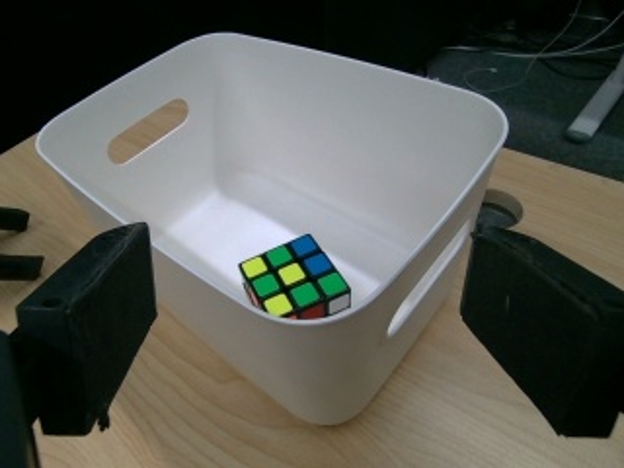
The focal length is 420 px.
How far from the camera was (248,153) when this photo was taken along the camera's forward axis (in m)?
0.414

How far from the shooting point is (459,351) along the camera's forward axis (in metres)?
0.303

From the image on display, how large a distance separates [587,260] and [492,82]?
1.530 m

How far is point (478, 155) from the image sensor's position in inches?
10.37

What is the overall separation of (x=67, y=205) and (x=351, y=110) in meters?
0.329

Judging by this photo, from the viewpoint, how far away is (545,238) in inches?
14.28

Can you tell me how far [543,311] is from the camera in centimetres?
7.9

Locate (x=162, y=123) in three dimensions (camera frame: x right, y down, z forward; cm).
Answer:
(-19.3, -14.2, 53.0)

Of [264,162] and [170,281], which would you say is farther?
[264,162]

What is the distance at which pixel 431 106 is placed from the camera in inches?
10.59

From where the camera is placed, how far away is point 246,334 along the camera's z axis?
0.634ft

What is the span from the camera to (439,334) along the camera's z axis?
1.025 ft

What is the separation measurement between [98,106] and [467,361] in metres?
0.321

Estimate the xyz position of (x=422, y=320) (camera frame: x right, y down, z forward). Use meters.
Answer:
(0.068, 0.055, 0.273)

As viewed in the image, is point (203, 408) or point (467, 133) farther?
point (203, 408)

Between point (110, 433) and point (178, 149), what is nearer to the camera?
point (110, 433)

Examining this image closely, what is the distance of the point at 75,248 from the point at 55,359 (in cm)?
38.6
